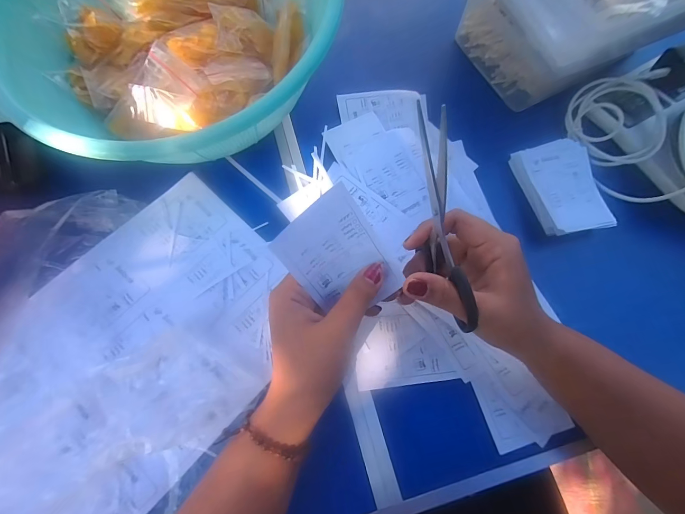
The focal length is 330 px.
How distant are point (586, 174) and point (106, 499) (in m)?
0.543

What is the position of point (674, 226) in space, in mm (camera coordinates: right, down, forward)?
(360, -34, 361)

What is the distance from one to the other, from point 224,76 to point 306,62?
0.335ft

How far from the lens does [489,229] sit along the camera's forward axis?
239 millimetres

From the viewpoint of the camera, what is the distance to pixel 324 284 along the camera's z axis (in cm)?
25.1

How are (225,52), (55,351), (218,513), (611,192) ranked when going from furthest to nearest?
(611,192), (225,52), (55,351), (218,513)

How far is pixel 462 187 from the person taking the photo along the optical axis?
0.367 m

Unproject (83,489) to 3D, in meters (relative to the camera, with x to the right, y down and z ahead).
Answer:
(-0.198, 0.178, 0.254)

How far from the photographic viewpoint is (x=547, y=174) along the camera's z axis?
1.181 feet

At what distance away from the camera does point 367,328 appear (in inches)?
12.28

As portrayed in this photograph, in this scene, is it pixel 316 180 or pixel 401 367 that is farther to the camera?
pixel 316 180

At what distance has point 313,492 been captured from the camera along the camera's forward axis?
0.859 ft

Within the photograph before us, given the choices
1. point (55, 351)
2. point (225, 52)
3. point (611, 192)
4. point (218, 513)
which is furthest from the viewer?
point (611, 192)

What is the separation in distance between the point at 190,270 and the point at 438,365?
0.254 m

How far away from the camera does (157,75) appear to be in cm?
31.7

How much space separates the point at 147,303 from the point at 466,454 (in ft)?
1.049

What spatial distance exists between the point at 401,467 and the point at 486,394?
9.8cm

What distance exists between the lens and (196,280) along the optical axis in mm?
323

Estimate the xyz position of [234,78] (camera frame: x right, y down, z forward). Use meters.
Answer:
(-0.103, -0.171, 0.318)

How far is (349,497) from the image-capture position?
0.267 metres

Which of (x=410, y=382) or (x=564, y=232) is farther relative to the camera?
(x=564, y=232)

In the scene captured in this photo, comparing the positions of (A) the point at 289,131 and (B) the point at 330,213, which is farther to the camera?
(A) the point at 289,131

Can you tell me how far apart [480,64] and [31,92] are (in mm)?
470
